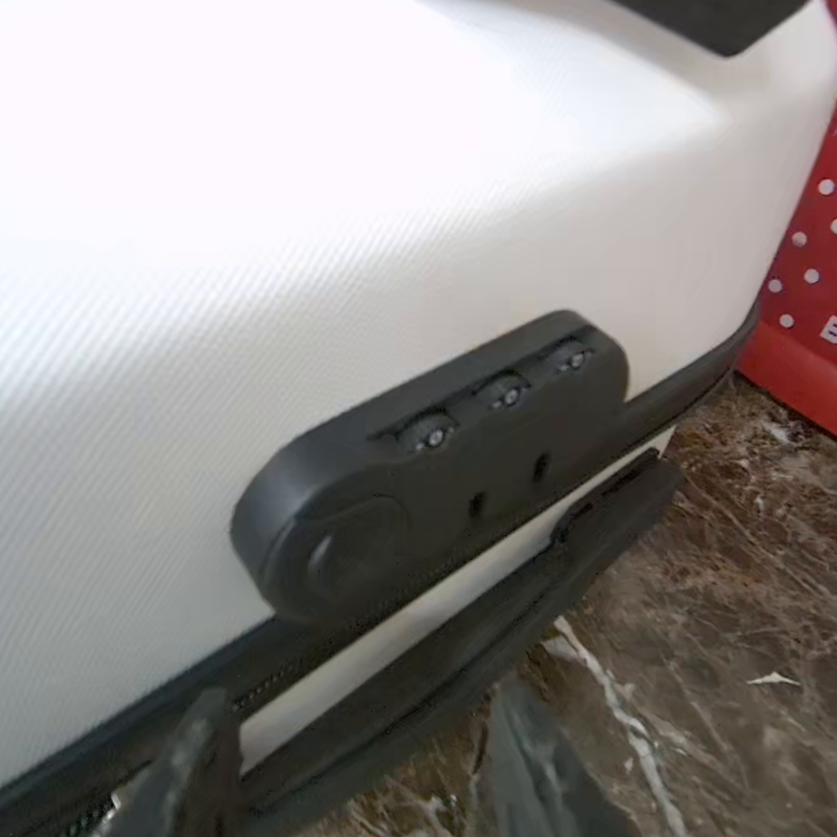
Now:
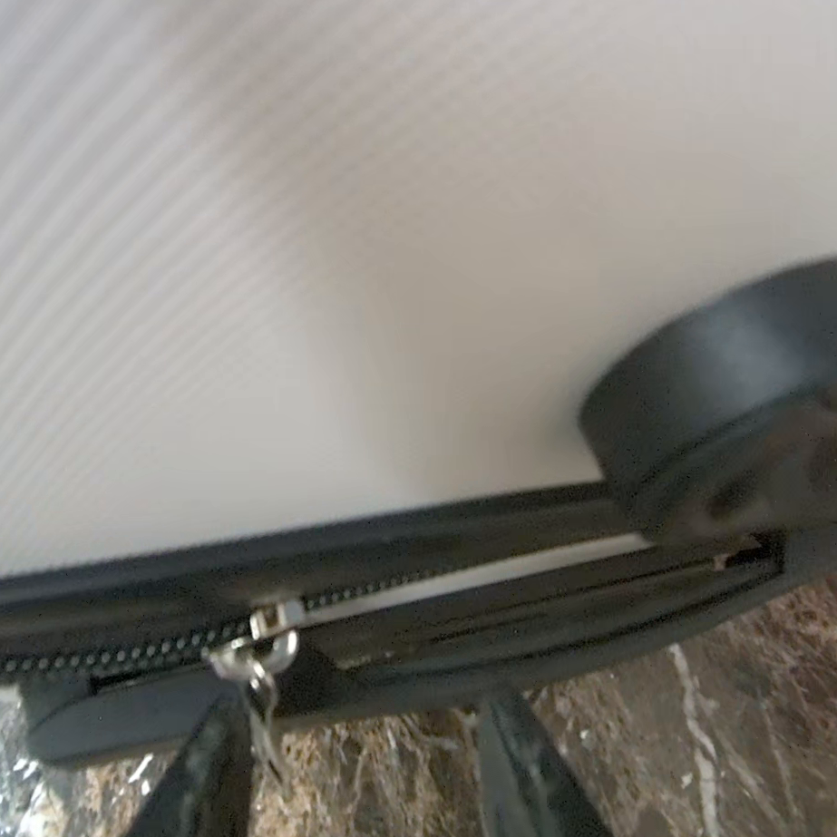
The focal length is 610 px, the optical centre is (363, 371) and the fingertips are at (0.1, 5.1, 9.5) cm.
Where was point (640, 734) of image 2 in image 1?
[579, 743]
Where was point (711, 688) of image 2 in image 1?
[624, 674]
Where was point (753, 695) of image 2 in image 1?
[660, 663]
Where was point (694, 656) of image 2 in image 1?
[602, 653]
